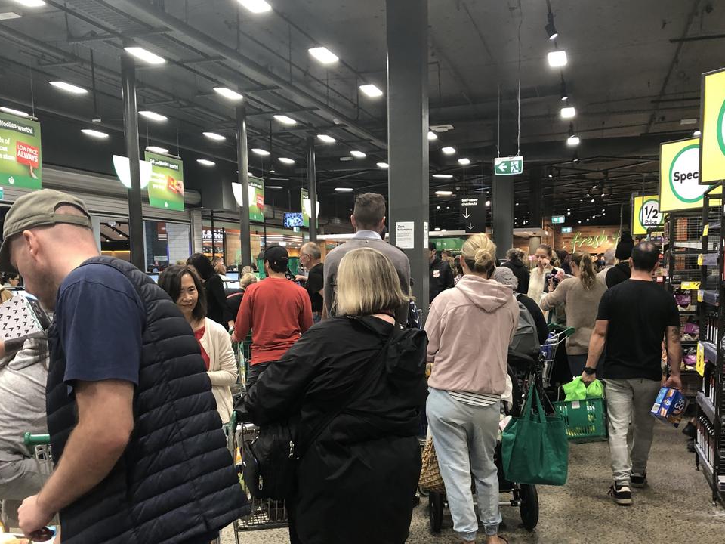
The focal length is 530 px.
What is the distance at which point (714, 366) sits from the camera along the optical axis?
13.4 feet

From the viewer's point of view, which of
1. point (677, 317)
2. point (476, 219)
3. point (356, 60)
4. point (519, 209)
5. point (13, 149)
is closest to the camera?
point (677, 317)

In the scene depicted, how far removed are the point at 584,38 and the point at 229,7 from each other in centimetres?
644

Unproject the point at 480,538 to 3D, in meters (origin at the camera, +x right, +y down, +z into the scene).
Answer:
(0.77, 1.73, 3.43)

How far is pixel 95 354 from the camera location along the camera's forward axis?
126 cm

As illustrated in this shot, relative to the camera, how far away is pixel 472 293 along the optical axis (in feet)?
9.74

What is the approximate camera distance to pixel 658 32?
953 centimetres

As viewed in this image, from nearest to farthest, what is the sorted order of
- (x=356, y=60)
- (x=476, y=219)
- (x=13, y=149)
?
(x=13, y=149) → (x=356, y=60) → (x=476, y=219)

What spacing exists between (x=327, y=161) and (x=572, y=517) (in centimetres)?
1846

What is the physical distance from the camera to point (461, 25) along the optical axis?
9.26 meters

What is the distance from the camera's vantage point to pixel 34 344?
218 cm

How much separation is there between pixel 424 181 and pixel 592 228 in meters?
37.2

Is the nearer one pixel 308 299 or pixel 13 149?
pixel 308 299

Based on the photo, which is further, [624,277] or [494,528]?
[624,277]

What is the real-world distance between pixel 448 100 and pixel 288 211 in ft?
45.8

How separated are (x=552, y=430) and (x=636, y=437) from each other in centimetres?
136

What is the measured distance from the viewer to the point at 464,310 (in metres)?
2.95

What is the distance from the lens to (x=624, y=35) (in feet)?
31.8

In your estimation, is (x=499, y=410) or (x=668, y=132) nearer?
(x=499, y=410)

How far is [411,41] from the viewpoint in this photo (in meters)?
6.57

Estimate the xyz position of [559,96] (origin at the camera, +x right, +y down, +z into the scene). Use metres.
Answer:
(4.88, -4.34, 13.07)

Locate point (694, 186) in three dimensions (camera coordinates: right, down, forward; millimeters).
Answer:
(3805, -983, 6069)

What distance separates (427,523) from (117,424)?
2.89m
